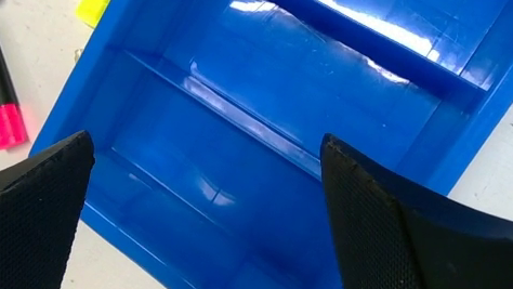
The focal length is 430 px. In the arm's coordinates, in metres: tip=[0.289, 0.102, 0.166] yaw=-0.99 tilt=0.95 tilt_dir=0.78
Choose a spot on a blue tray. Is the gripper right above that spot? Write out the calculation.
Blue tray: pixel (137, 13)
Going straight down, the gripper lands at: (261, 129)
Gap right in the image ≈ -0.069 m
Gap up in the image ≈ 0.068 m
Image right, in the arm's axes = (cos(yaw), sin(yaw)) = (cos(-0.99), sin(-0.99)) = (0.549, -0.836)
Image up, in the arm's axes = (-sin(yaw), cos(yaw)) = (0.836, 0.549)
Move = gap right × image right + gap up × image up = -0.069 × (0.549, -0.836) + 0.068 × (0.836, 0.549) = (0.019, 0.095) m
New position = tip + move = (0.289, 0.102) + (0.019, 0.095) = (0.308, 0.197) m
Distance to move = √(0.019² + 0.095²) = 0.097 m
Lined up (within 0.02 m)? 0.097 ≥ 0.02, so no
